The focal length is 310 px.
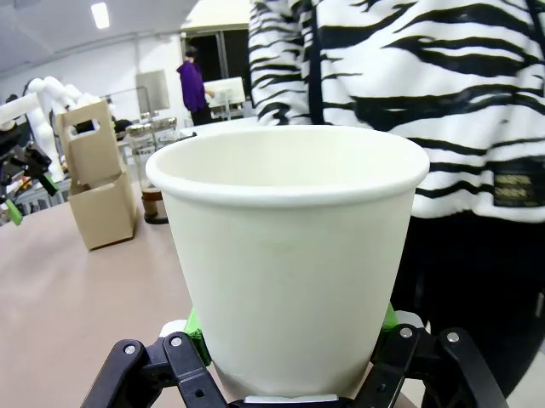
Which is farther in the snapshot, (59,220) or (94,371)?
(59,220)

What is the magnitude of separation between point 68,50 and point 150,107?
2.17m

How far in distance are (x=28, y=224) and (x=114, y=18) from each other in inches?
175.99

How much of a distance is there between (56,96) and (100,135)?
1851mm

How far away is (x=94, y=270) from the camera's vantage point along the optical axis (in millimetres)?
380

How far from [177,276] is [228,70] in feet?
21.15

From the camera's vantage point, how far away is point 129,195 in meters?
0.53

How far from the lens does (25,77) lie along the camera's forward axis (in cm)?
427.6

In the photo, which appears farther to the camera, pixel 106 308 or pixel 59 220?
pixel 59 220

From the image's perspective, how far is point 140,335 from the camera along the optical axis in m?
0.26

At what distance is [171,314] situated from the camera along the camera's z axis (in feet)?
0.94

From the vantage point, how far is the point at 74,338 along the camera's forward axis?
0.25m

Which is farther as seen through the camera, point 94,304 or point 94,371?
point 94,304

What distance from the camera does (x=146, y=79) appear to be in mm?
5348

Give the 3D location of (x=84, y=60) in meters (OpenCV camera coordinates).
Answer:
(-3.670, -2.941, 4.770)

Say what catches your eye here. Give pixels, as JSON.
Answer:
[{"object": "cup", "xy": [289, 246]}]

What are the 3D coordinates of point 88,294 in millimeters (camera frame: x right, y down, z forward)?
(-225, 103, 326)

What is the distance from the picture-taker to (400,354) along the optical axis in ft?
0.28
